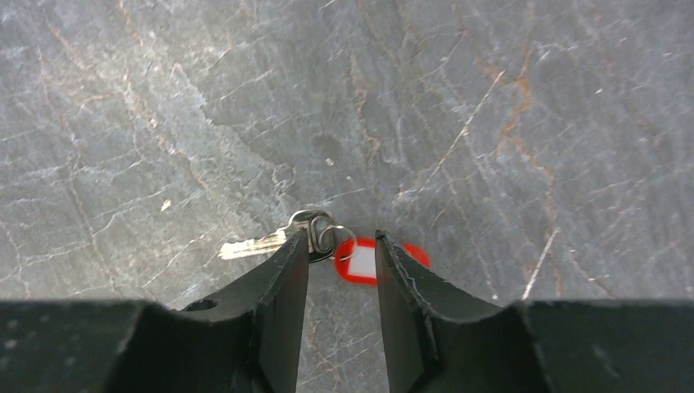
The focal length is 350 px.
The camera is separated from the red tag by 6.6 inches.
